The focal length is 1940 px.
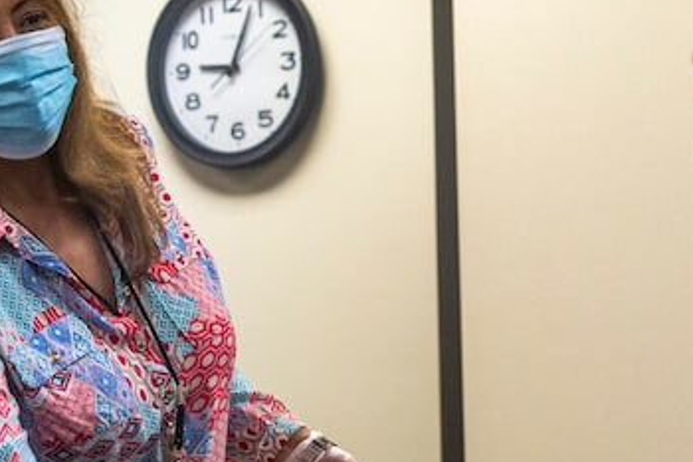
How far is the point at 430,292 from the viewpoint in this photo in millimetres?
4279

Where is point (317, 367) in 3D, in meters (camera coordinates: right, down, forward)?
(-0.06, 0.30, 4.33)

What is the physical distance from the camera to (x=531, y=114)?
3681 millimetres

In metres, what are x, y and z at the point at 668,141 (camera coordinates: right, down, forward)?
(0.60, -0.17, 3.57)

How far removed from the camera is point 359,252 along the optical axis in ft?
14.1

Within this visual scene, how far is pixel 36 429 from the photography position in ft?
7.00

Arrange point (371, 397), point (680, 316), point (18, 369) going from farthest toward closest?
point (371, 397), point (680, 316), point (18, 369)

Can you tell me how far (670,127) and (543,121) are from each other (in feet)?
0.81

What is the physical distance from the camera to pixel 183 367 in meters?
2.26

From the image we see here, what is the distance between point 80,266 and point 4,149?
163 mm

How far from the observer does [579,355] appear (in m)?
3.62

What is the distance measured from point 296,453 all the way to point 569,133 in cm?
142

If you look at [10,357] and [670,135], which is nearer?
[10,357]

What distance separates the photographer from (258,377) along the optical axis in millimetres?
4362

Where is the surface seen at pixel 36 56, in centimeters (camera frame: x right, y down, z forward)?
(-36, -20, 231)

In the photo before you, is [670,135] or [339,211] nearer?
[670,135]

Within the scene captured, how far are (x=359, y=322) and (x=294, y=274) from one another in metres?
0.18

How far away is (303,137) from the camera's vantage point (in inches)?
171

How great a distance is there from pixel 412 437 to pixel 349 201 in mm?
539

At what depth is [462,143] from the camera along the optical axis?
3749mm

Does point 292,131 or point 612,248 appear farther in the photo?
point 292,131

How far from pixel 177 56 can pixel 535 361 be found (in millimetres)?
1226

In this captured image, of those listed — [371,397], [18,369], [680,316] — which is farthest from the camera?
[371,397]
